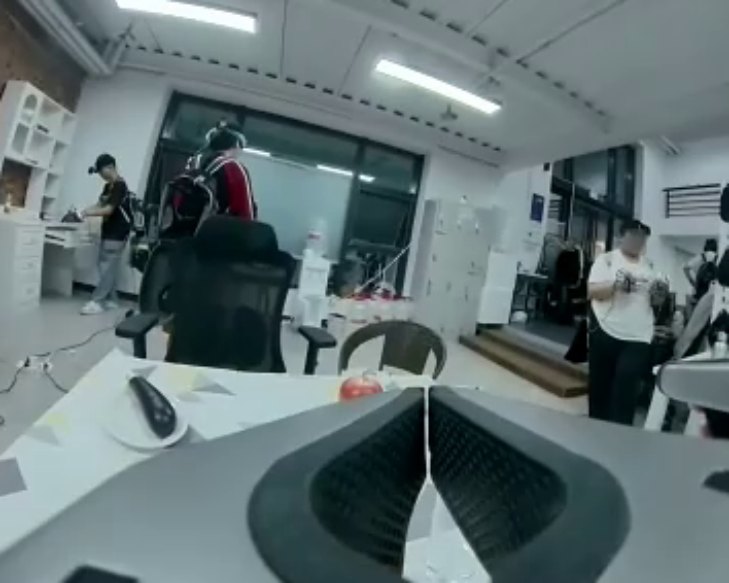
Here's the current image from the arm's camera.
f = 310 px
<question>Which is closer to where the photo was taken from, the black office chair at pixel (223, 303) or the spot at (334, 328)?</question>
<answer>black office chair at pixel (223, 303)</answer>
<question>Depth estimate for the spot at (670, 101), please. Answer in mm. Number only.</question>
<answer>1739</answer>
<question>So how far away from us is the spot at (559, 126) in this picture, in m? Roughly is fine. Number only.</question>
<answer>2.94</answer>
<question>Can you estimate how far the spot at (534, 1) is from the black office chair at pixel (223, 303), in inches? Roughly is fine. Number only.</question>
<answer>102</answer>
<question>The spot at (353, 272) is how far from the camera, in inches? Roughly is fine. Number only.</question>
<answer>168</answer>
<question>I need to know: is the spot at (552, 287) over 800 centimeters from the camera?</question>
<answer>No</answer>
